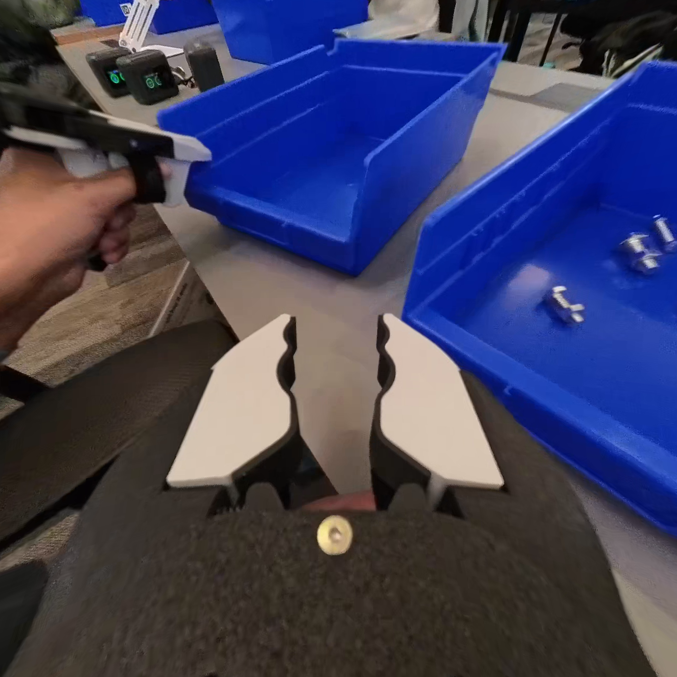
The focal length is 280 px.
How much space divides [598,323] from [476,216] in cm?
13.9

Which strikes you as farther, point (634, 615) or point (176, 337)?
point (176, 337)

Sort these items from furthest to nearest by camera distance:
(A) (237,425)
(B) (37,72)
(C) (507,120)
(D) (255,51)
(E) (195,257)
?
(B) (37,72), (D) (255,51), (C) (507,120), (E) (195,257), (A) (237,425)

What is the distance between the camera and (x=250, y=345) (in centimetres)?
10.4

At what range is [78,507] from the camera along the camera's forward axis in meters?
0.197

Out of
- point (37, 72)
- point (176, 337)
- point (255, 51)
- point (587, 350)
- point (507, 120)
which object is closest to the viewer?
point (587, 350)

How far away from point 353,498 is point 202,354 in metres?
0.161

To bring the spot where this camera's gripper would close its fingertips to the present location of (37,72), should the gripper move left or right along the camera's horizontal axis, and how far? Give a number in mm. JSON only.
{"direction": "left", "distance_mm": 1382}

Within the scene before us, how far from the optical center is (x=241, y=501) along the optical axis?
6.5 centimetres

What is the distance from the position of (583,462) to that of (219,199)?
1.033ft

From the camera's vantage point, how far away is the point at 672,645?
4.55 inches

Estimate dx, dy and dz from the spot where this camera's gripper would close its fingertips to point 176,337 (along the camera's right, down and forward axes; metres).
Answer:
(-0.139, 0.009, 0.100)

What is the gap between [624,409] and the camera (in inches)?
6.70

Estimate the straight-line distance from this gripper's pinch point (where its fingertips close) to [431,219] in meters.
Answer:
0.063

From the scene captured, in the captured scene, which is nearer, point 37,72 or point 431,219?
point 431,219

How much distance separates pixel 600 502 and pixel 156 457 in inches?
7.93

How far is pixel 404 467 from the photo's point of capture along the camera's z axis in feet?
0.221

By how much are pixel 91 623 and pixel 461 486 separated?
0.214 feet

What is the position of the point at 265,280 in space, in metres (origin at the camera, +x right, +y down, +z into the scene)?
(-0.068, -0.054, 0.264)

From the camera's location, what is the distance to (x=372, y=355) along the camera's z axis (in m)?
0.207

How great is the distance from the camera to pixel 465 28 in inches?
37.96

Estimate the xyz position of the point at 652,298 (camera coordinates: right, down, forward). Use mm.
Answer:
(238, -30, 215)

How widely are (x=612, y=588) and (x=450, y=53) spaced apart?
1.445 ft

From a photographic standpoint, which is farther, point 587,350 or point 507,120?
point 507,120

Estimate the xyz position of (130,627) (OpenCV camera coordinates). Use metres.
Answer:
(-0.029, 0.040, 0.040)

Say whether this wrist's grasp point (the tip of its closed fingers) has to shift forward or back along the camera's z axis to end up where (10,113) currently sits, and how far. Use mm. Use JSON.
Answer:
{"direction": "forward", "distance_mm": 24}

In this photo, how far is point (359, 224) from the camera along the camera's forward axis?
0.678 ft
